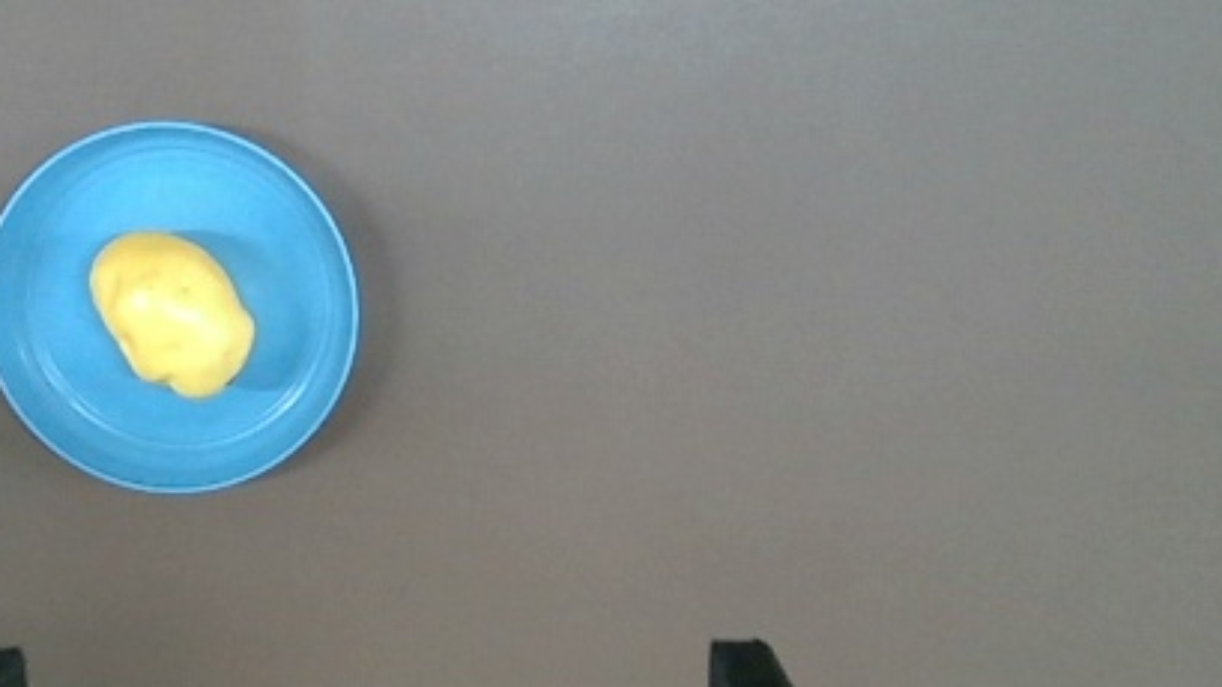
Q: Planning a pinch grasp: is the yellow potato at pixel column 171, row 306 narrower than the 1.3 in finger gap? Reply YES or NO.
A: NO.
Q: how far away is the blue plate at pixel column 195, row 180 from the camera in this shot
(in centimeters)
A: 60.8 cm.
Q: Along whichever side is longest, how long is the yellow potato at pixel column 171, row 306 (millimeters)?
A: 90 mm.
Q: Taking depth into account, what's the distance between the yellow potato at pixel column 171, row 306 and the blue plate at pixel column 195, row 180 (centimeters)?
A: 7.4 cm.
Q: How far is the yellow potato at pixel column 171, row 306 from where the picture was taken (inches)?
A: 22.4 in.
